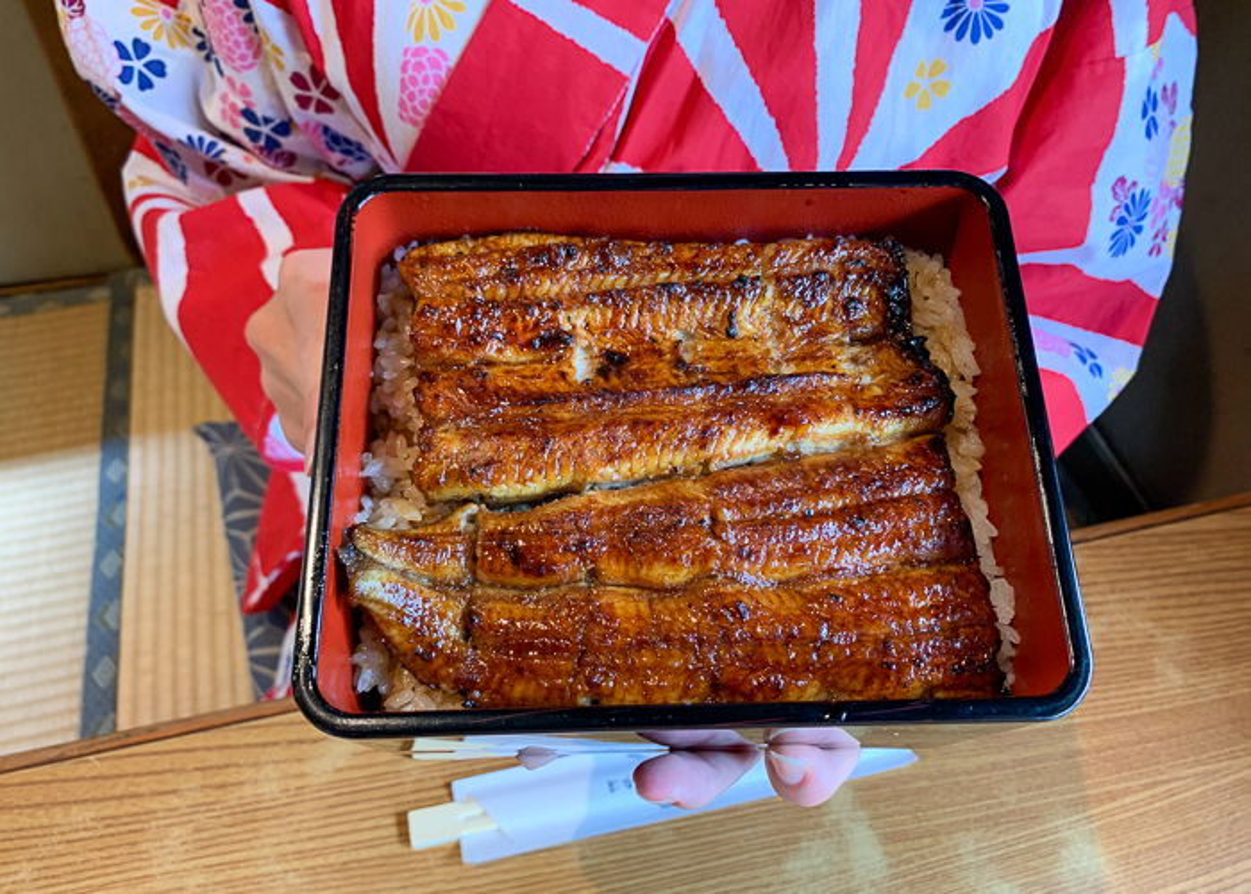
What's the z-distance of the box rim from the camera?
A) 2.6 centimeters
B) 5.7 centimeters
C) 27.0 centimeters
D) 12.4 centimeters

C

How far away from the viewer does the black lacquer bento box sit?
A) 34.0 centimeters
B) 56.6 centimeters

A

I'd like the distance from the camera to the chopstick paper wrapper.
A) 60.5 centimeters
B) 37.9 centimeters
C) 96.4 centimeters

B

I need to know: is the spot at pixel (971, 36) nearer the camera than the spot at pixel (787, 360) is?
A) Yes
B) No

B

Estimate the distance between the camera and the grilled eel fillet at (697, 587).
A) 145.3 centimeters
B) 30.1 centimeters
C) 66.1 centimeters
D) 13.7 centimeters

B

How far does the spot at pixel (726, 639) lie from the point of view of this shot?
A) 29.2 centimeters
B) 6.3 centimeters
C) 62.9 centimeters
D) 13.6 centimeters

A

